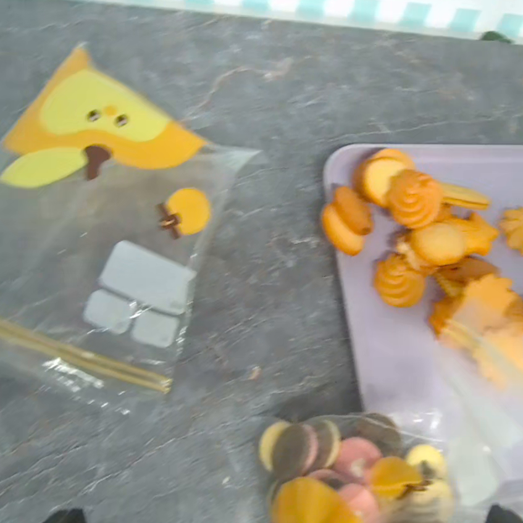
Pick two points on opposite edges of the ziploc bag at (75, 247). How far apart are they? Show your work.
Physical span ≈ 17.9 cm
Endpoints: (4, 368), (158, 108)
Span in the image = √((158 - 4)² + (368 - 108)²) = 302 px
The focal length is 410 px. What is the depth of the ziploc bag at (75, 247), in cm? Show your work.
Depth = focal length × physical span / span in the image = 410 × 17.9 / 302 = 24.3 cm
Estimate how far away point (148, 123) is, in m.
0.27
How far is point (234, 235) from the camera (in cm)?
31.9
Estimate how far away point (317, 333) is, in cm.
30.1
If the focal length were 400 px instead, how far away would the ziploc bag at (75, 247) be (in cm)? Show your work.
Depth = focal length × physical span / span in the image = 400 × 17.9 / 302 = 23.7 cm
